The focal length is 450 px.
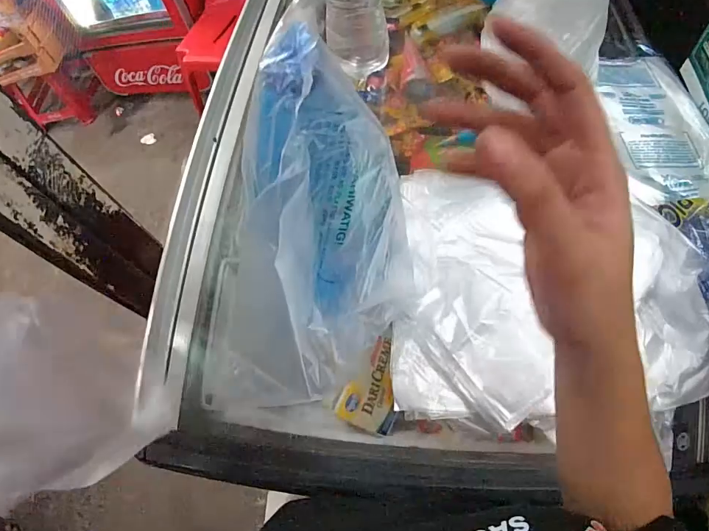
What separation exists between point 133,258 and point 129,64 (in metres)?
1.406

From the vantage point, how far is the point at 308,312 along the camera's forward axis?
0.273m

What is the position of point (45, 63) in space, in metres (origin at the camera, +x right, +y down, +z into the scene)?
(-1.154, -0.805, 1.305)

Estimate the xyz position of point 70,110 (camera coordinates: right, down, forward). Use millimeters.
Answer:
(-1411, -817, 1859)

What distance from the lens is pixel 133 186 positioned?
1638 mm

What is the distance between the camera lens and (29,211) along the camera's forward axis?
0.347 m

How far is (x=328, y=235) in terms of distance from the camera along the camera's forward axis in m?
0.265

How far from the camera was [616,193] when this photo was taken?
0.473ft

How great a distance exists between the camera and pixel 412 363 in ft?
1.374

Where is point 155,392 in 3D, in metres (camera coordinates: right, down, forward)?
(-0.200, 0.126, 0.412)

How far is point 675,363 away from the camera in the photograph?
37.5 cm

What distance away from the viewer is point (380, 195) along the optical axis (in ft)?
0.919

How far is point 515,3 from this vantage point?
1.014ft
